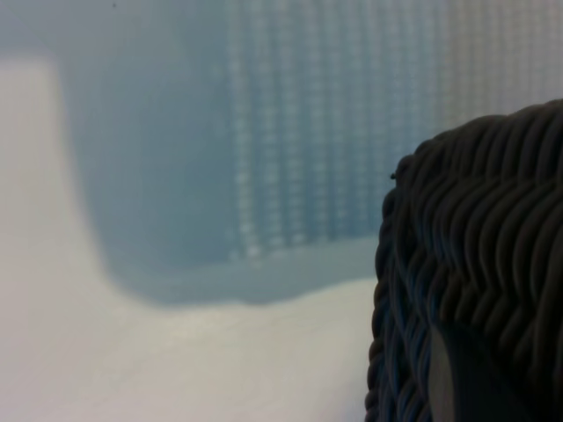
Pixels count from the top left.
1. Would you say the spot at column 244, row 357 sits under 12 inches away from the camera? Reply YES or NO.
YES
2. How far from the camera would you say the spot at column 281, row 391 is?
8.0 inches
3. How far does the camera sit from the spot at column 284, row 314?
7.7 inches
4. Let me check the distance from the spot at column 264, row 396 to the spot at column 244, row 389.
0.4 inches
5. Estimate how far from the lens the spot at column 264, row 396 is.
7.9 inches
